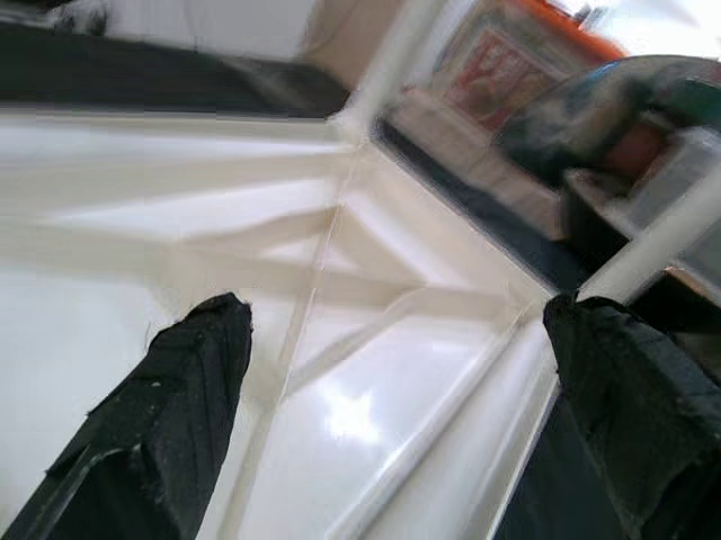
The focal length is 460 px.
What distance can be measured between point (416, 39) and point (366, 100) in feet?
0.228

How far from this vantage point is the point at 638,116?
2.777 feet

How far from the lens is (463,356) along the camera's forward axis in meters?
0.284

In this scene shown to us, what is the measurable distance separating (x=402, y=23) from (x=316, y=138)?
13.0 cm

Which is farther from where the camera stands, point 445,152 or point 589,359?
point 445,152

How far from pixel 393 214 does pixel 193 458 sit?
31.7cm

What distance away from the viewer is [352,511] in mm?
180

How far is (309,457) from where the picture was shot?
0.186 metres

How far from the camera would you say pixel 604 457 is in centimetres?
8.0

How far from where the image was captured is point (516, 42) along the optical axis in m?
0.893

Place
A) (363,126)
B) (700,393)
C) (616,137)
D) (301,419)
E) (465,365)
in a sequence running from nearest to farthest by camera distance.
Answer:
(700,393), (301,419), (465,365), (363,126), (616,137)

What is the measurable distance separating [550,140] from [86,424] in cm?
94.8

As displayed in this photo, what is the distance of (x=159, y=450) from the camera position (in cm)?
6.1

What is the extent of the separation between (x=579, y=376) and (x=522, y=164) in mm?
888

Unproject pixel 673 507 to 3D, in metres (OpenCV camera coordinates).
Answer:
(0.043, 0.033, 0.065)

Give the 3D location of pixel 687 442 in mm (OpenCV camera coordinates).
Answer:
(43, 23, 61)

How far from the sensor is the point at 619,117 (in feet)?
2.798

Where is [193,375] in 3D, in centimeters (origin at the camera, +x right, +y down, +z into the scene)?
(-2.6, 1.7, 7.2)

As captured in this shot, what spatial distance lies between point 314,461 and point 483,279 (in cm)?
21.9

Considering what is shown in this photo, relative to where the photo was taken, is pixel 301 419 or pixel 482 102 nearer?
pixel 301 419

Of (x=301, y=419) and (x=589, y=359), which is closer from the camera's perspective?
(x=589, y=359)

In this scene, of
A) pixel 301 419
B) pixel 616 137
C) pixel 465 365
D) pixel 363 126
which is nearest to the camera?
pixel 301 419

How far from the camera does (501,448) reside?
0.237m
